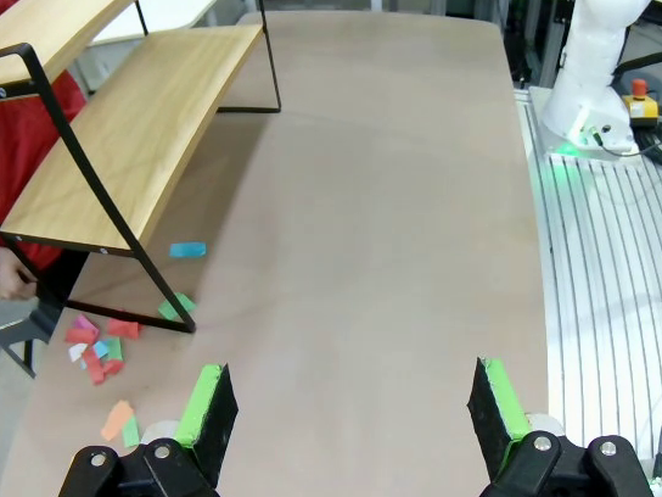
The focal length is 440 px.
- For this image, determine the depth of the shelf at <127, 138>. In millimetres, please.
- 444 millimetres
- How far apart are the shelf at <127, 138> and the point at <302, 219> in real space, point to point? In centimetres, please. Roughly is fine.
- 24 centimetres
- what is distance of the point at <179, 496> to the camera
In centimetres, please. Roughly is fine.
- 8 centimetres
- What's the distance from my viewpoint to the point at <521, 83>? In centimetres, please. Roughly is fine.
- 198 centimetres
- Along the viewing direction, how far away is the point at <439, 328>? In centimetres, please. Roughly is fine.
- 47 centimetres
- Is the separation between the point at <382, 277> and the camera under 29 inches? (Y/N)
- Y
